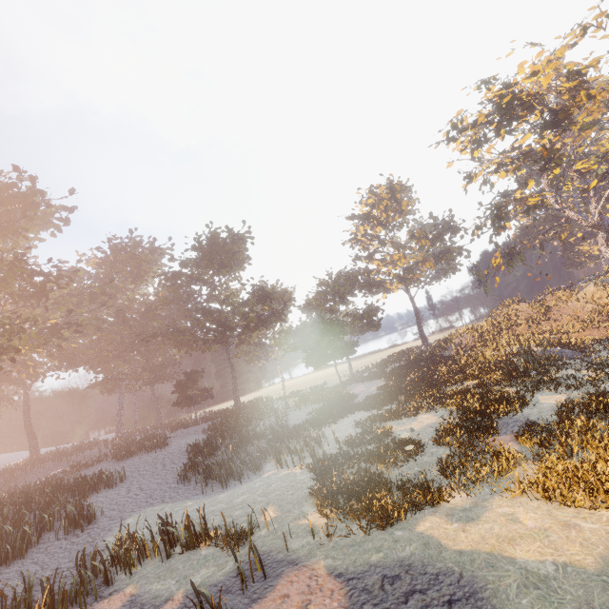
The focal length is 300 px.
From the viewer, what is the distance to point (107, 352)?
4700 cm

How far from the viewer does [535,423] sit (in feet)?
41.4

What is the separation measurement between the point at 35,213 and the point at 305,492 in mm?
43675

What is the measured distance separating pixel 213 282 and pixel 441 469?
1618 inches

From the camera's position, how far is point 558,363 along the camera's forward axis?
63.0ft

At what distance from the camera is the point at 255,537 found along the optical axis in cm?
1042

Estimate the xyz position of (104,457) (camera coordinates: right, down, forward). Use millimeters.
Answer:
(-23928, 18244, 36375)

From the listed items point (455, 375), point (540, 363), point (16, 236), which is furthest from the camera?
point (16, 236)

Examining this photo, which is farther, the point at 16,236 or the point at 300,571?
the point at 16,236

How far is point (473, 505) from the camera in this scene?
8.80 meters

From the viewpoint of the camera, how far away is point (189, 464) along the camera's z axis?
896 inches

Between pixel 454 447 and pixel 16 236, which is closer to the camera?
pixel 454 447

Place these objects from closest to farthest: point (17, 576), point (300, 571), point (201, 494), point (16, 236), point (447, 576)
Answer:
point (447, 576) < point (300, 571) < point (17, 576) < point (201, 494) < point (16, 236)

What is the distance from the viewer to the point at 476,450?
39.6ft

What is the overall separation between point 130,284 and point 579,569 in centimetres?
6453

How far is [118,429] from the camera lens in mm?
51625

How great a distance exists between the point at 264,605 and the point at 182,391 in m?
41.3

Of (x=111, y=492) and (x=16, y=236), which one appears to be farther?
(x=16, y=236)

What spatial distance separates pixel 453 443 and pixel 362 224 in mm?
51604

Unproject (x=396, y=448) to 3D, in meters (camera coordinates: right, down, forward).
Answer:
(4.29, 6.74, 14.24)

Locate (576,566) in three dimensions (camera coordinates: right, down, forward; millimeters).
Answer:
(5357, 5169, 6004)

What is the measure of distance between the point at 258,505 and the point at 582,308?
37.4 meters

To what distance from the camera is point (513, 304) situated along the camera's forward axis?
126 feet
